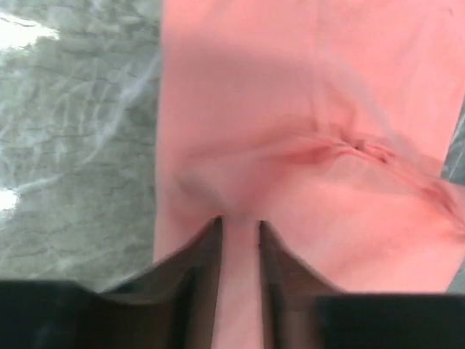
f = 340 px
Q: how far is the hand from the cloth at <313, 89> at the finger tips
A: 9 centimeters
B: 5 centimeters
A: A: 9 centimeters
